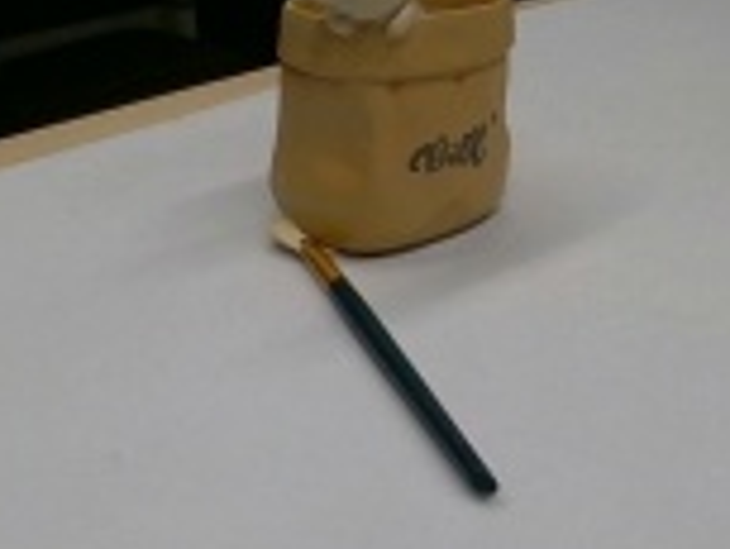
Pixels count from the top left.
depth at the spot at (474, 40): 13.6 in
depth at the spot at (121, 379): 11.4 in
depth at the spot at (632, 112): 19.1 in
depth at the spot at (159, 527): 9.1 in
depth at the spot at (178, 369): 11.6 in
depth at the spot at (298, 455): 10.1 in
